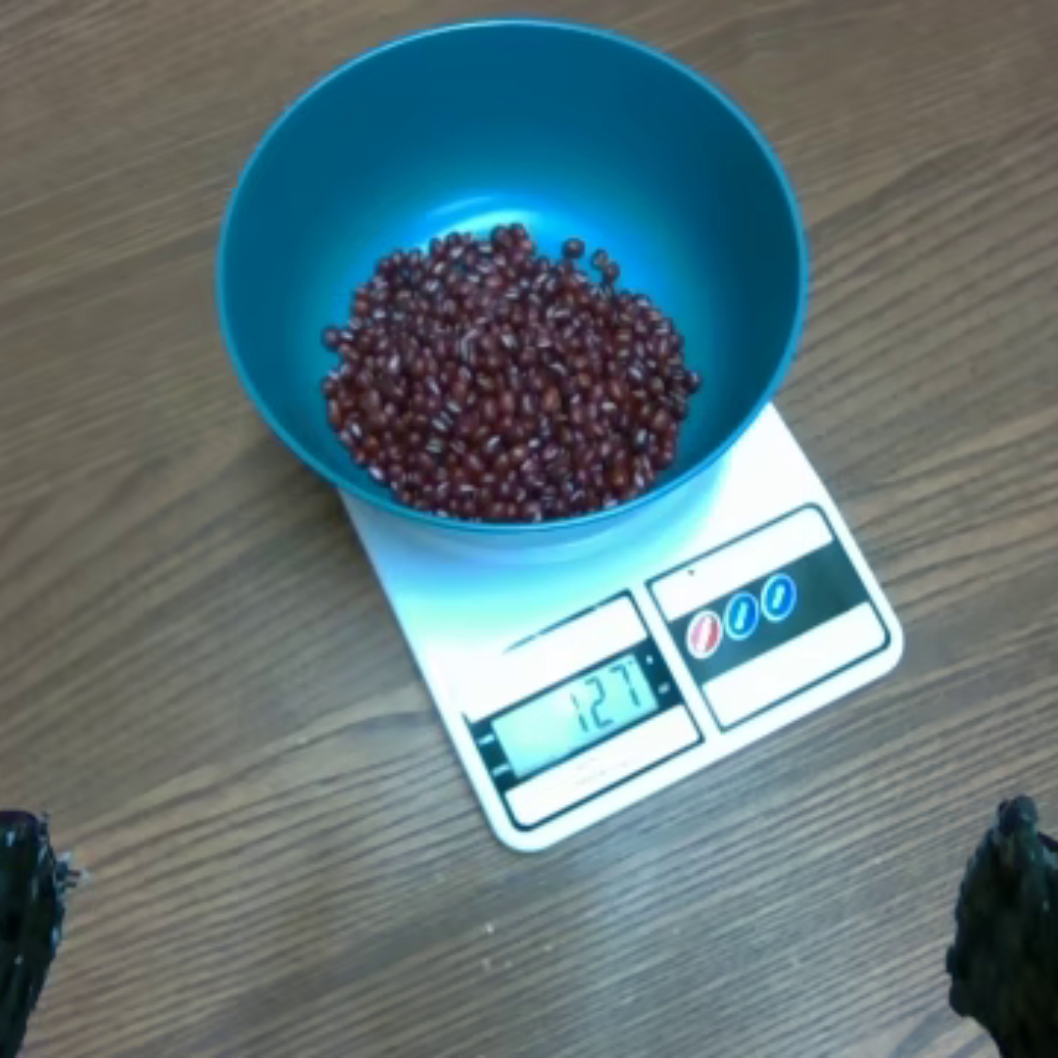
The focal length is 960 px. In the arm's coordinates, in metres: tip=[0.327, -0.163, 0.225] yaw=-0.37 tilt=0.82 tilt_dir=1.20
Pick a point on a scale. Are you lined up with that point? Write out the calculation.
Scale: at (756, 706)
Going straight down, the gripper lands at: (516, 882)
Error right in the picture: about 0.079 m
Error up in the picture: about 0.055 m
Picture right, in the arm's axes = (cos(yaw), sin(yaw)) = (cos(-0.37), sin(-0.37)) = (0.932, -0.362)
Picture up, in the arm's axes = (-sin(yaw), cos(yaw)) = (0.362, 0.932)
Move = error right * picture right + error up * picture up = 0.079 * (0.932, -0.362) + 0.055 * (0.362, 0.932) = (0.094, 0.023) m
Goal = tip + move = (0.327, -0.163) + (0.094, 0.023) = (0.421, -0.140) m
Length of the move = sqrt(0.094^2 + 0.023^2) = 0.097 m
Lined up (within 0.02 m)? 0.097 >= 0.02, so no
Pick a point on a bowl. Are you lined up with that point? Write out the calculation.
Bowl: at (289, 268)
Going straight down, the gripper lands at: (516, 882)
Error right in the picture: about -0.075 m
Error up in the picture: about 0.182 m
Picture right, in the arm's axes = (cos(yaw), sin(yaw)) = (cos(-0.37), sin(-0.37)) = (0.932, -0.362)
Picture up, in the arm's axes = (-sin(yaw), cos(yaw)) = (0.362, 0.932)
Move = error right * picture right + error up * picture up = -0.075 * (0.932, -0.362) + 0.182 * (0.362, 0.932) = (-0.004, 0.197) m
Goal = tip + move = (0.327, -0.163) + (-0.004, 0.197) = (0.323, 0.034) m
Length of the move = sqrt((-0.004)^2 + 0.197^2) = 0.197 m
Lined up (within 0.02 m)? 0.197 >= 0.02, so no
